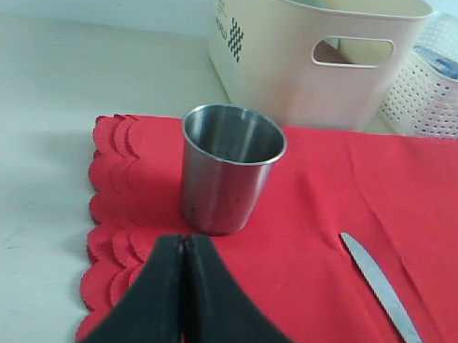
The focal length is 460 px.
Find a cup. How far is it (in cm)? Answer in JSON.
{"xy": [231, 167], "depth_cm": 29.7}
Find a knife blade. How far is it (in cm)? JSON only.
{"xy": [395, 302], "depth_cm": 32.7}
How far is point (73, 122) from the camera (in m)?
0.453
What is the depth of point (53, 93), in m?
0.489
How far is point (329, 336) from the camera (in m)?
0.300
